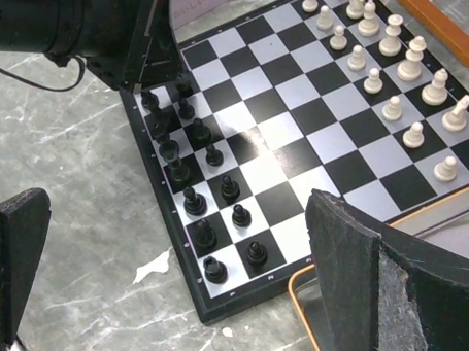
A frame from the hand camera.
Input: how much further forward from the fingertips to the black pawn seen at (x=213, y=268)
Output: 6.5 centimeters
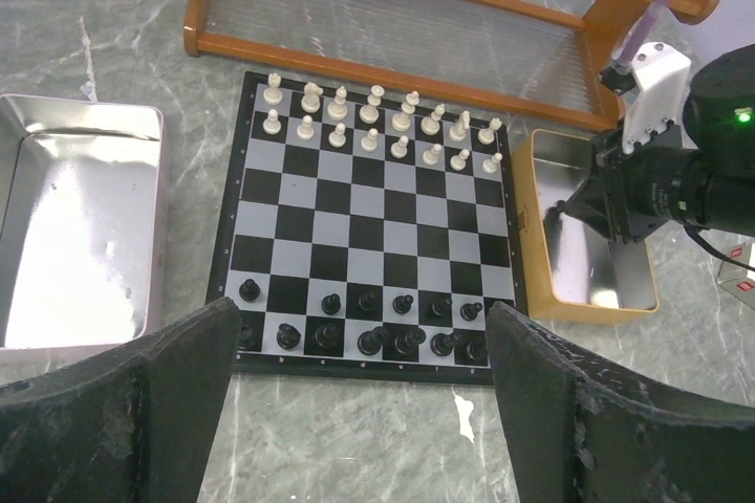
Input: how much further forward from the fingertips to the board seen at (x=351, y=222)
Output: 19.6 centimeters
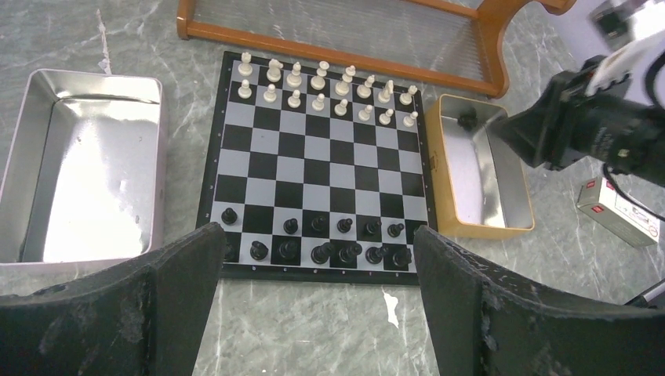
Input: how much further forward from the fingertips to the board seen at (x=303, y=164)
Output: 19.7 centimeters
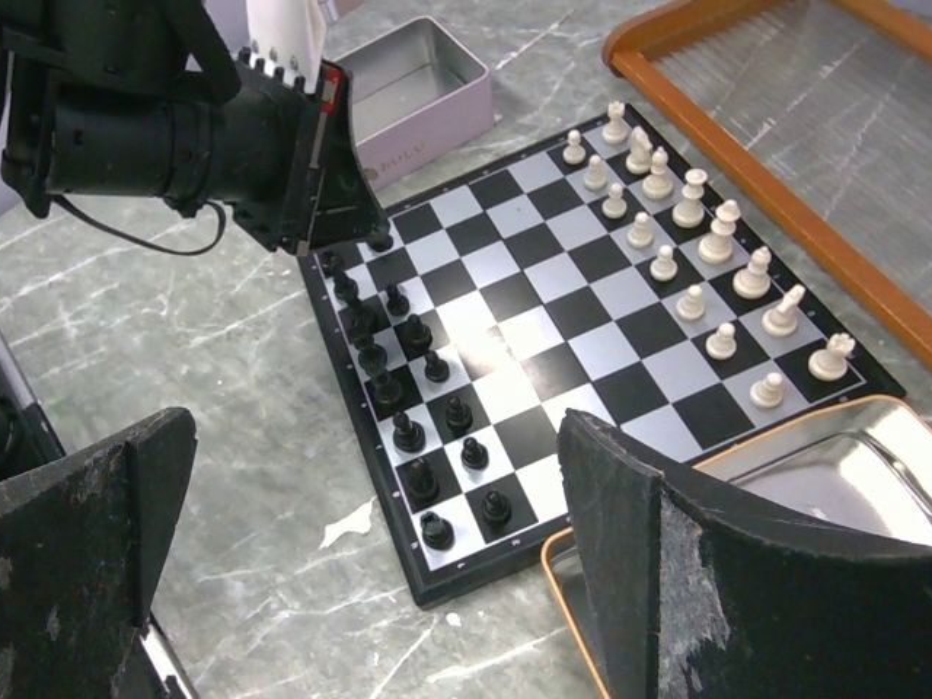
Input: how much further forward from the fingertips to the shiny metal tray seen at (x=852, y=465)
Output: 8.3 centimeters
